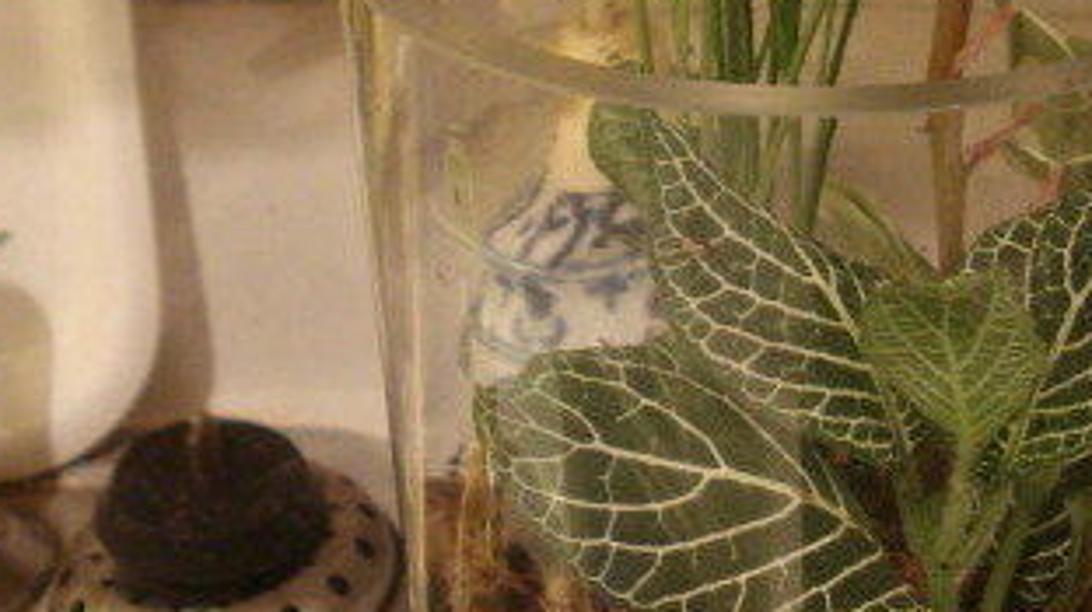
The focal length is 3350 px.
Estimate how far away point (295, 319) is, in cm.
81.8
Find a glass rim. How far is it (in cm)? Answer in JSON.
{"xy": [817, 99], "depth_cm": 49.6}
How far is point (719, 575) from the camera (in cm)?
51.9
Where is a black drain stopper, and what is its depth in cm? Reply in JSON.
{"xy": [211, 512], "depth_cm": 71.3}
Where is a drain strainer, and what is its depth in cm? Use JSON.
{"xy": [222, 575], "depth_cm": 71.8}
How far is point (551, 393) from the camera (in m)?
0.524
